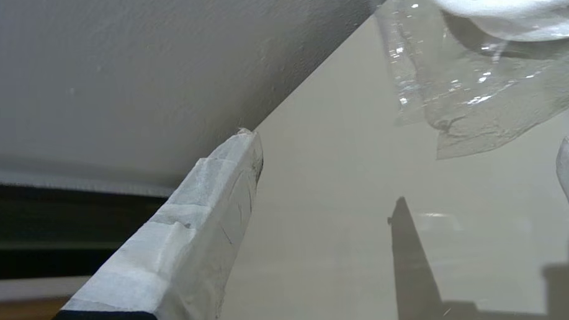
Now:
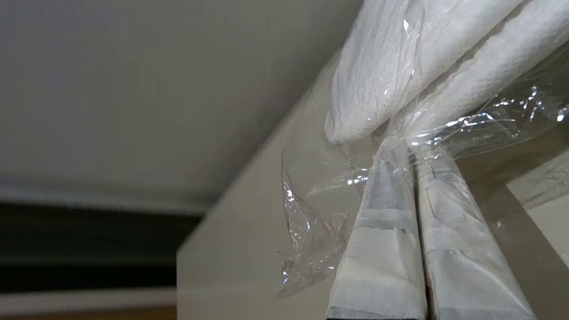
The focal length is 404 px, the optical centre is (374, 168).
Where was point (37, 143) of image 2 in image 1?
[6, 123]
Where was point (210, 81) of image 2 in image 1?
[201, 67]
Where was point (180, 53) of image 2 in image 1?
[174, 38]
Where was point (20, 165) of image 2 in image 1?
out of view
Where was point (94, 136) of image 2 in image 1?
[71, 117]
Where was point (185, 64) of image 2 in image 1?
[178, 49]
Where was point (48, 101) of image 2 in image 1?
[26, 80]
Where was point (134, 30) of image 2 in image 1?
[130, 12]
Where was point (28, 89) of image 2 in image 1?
[5, 67]
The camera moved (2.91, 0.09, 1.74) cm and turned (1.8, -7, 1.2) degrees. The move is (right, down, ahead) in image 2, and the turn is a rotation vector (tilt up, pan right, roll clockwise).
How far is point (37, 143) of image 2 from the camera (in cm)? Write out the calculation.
Match in image 1: (6, 123)
Lens distortion: small
Without the rotation = (6, 123) rotated by (-1.8, 7, -1.2) degrees = (88, 146)
Parallax in x = 88 - 37 = 51 px
Pixels from centre = 88 - 374 = -286 px
Depth = (focal length * move right - pixels from centre * move ahead) / parallax = (404 * 2.91 - (-286) * 1.74) / 51 = (1175.64 - (-497.64)) / 51 = 1673.28 / 51 = 32.8 cm
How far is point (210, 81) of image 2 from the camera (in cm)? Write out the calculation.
Match in image 1: (201, 67)
Lens distortion: small
Without the rotation = (201, 67) rotated by (-1.8, 7, -1.2) degrees = (256, 87)
Parallax in x = 256 - 210 = 46 px
Pixels from centre = 256 - 374 = -118 px
Depth = (focal length * move right - pixels from centre * move ahead) / parallax = (404 * 2.91 - (-118) * 1.74) / 46 = (1175.64 - (-205.32)) / 46 = 1380.96 / 46 = 30.0 cm
